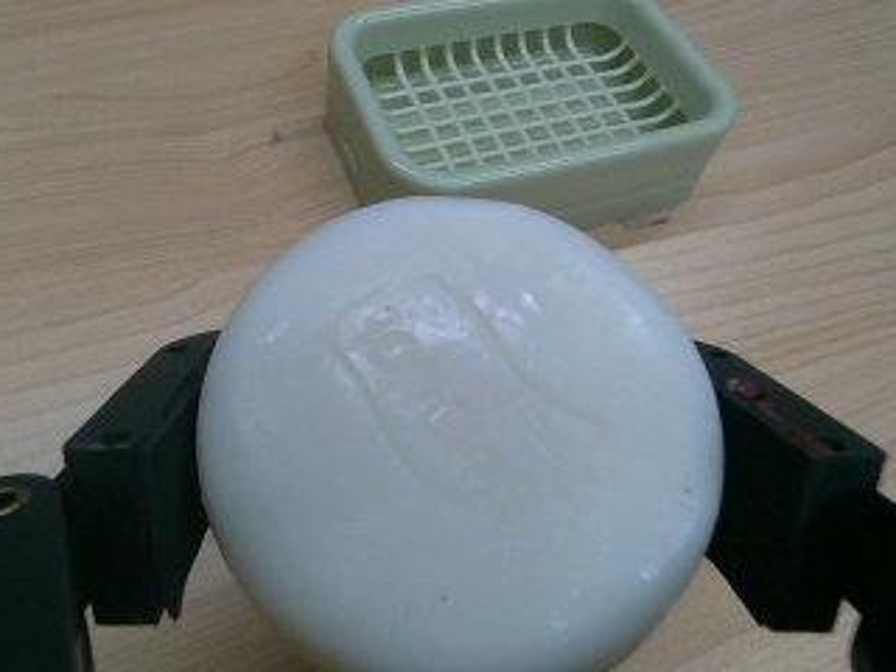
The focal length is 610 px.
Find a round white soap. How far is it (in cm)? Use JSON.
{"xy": [457, 438], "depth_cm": 6.8}
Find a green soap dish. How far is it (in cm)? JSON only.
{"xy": [544, 105], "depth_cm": 21.0}
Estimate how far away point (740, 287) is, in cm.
19.8
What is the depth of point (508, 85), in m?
0.22
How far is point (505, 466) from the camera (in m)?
0.07
